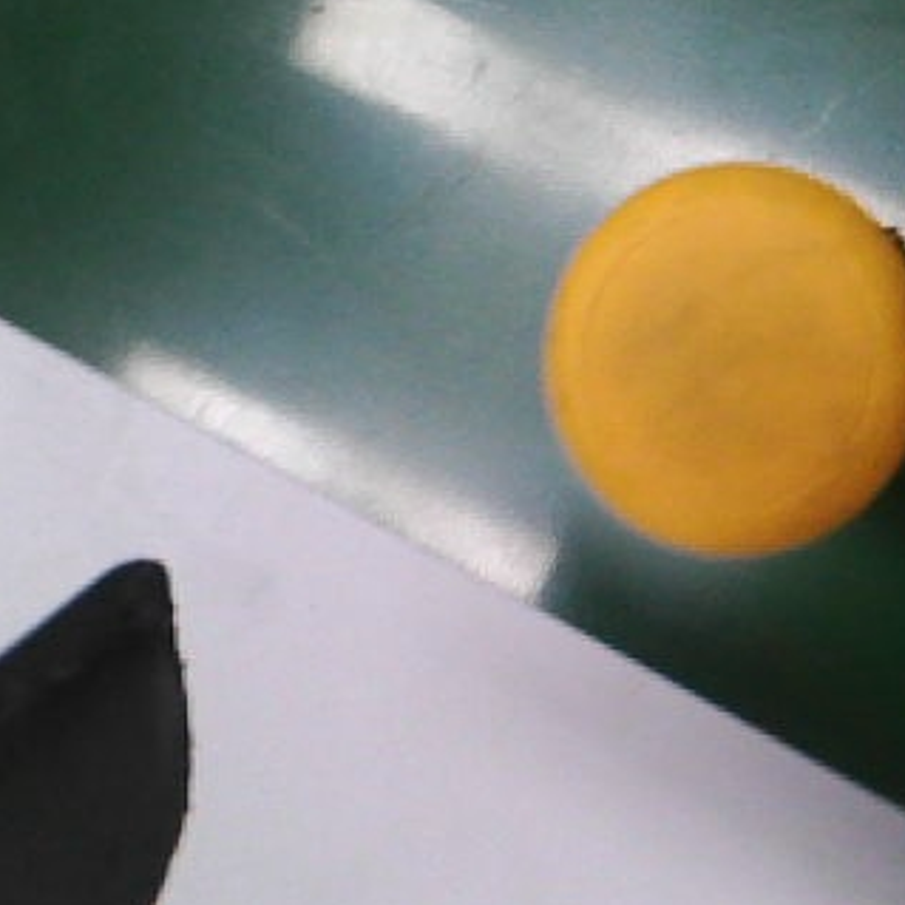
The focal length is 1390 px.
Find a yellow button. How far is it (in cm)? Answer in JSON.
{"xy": [744, 350], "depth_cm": 12.2}
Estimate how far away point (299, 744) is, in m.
0.298
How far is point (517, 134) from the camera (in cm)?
21.9
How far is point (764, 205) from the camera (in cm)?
12.3
